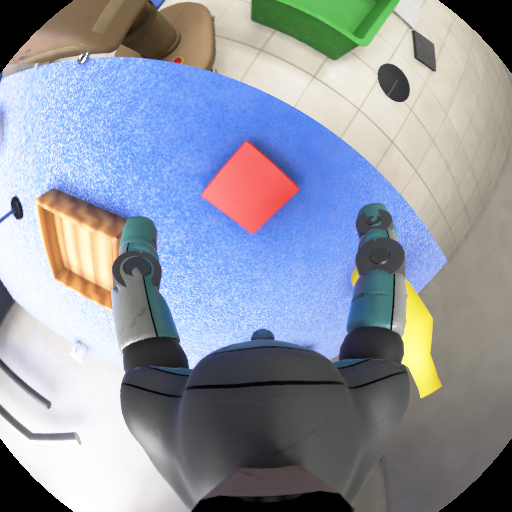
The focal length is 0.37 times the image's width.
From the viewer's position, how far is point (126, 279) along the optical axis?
62 mm

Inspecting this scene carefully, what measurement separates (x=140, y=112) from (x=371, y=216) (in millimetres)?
277

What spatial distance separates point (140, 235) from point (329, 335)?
537 millimetres

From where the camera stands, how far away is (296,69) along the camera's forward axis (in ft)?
1.953

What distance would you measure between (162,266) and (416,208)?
161.7 centimetres

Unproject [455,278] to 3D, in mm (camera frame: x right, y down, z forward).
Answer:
(2169, 245, 1223)

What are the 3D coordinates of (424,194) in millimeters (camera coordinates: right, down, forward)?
(1268, -463, 971)

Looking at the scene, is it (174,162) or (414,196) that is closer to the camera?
(174,162)

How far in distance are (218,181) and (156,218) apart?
0.122 m

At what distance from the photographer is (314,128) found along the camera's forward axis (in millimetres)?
189

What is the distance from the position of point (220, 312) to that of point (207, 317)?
0.129 ft

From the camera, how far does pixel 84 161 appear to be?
0.607 ft

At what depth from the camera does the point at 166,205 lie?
24.7 cm

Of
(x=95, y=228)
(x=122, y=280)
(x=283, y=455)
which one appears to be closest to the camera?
(x=283, y=455)

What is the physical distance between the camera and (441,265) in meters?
0.340

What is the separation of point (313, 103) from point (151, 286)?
1.068 metres

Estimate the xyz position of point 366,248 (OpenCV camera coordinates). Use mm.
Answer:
(49, -3, 75)

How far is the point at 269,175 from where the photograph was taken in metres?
0.208

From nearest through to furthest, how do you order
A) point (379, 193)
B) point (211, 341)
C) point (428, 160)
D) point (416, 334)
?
1. point (416, 334)
2. point (379, 193)
3. point (211, 341)
4. point (428, 160)

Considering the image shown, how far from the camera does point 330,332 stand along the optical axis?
1.548ft

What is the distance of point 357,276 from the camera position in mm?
317

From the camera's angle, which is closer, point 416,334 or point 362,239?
point 362,239

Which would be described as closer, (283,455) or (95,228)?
(283,455)
